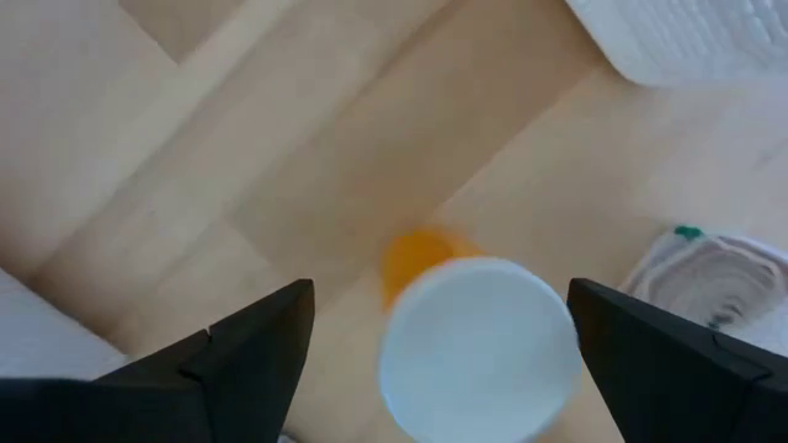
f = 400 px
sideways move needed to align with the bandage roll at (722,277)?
4.3 inches right, approximately.
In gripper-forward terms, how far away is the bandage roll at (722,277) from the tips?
1.3 inches ahead.
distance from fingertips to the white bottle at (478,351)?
About 1.2 inches.
